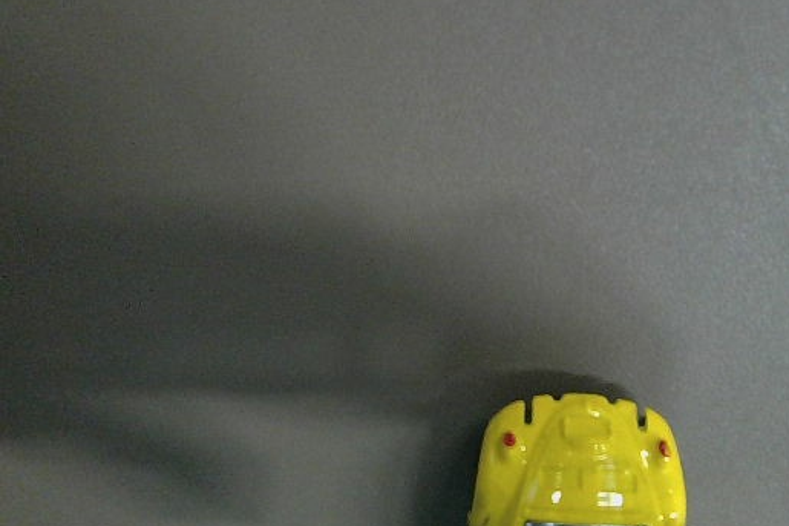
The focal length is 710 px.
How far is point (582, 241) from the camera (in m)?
0.151
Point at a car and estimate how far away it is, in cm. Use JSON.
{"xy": [576, 517], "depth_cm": 13.7}
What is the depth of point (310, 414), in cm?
16.6
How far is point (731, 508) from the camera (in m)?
0.176
